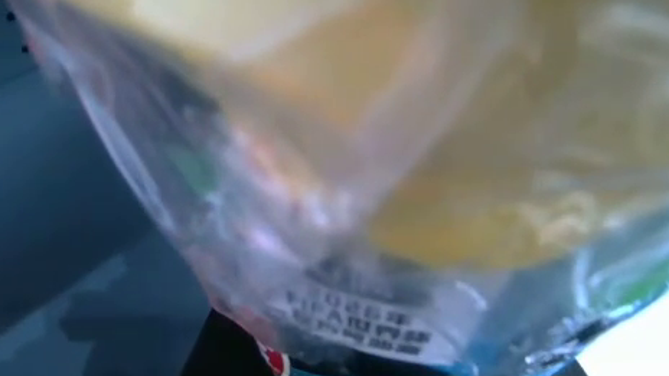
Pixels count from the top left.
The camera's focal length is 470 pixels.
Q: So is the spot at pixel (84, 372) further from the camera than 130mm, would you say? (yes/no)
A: Yes
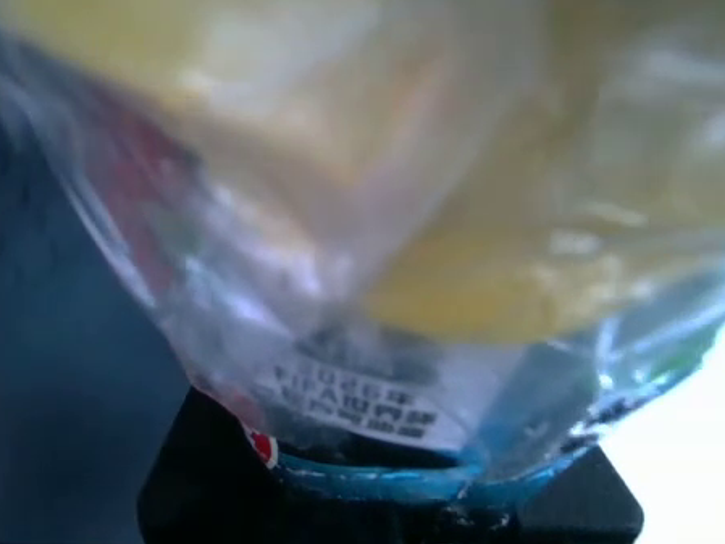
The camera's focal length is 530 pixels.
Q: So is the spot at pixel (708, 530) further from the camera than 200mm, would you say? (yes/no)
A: Yes
